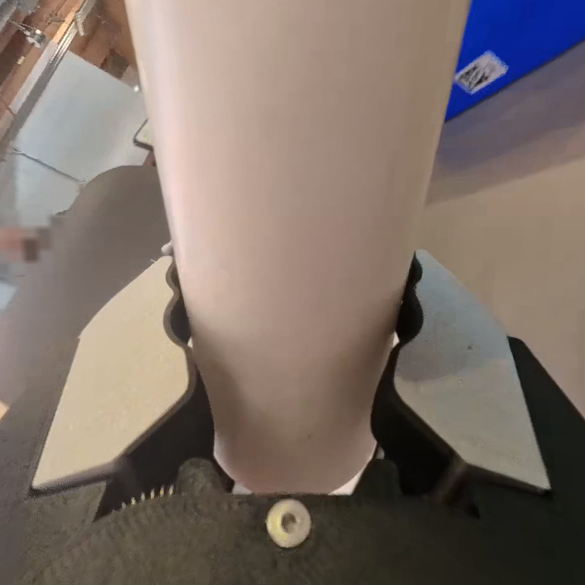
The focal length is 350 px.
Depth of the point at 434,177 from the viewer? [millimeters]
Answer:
393 mm.
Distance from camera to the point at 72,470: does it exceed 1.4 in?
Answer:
Yes.
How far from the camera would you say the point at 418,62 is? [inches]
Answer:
2.2 in.
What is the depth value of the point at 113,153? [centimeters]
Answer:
408.9 cm.
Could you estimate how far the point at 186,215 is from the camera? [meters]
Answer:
0.076 m.
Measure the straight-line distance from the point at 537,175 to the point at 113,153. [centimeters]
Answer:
474.6 cm.
